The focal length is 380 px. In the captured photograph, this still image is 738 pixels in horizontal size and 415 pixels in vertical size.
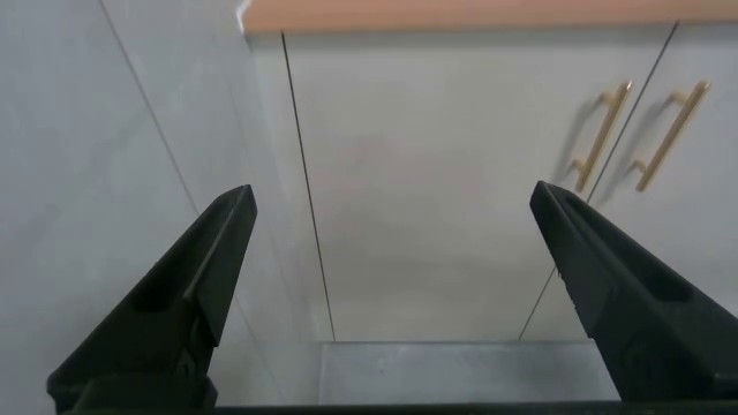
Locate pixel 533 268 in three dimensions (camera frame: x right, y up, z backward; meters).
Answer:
(0.267, -0.092, -0.599)

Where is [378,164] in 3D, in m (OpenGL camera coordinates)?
(0.013, 0.055, -0.439)

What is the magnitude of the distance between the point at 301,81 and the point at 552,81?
0.831 ft

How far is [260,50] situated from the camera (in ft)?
1.135

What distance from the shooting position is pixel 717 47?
36.0 cm

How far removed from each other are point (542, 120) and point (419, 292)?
1.148 ft

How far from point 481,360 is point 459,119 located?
0.655 metres

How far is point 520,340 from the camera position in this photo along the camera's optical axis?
2.677 ft

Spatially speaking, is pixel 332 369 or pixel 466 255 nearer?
pixel 466 255

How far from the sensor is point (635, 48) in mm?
356

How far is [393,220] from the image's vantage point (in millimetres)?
508

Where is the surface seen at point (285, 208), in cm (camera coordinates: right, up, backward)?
(-10.8, 0.4, -49.2)

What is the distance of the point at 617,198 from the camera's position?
1.642 feet

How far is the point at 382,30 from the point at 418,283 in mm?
406

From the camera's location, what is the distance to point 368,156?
16.96 inches

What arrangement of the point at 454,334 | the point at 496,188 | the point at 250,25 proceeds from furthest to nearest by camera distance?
the point at 454,334 → the point at 496,188 → the point at 250,25

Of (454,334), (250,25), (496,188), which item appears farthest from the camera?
(454,334)

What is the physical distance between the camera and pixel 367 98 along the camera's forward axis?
0.382 metres

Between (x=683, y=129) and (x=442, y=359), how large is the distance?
2.117 feet

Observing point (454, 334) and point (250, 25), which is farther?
point (454, 334)

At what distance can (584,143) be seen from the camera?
43.2 cm

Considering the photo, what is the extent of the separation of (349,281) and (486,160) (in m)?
0.295
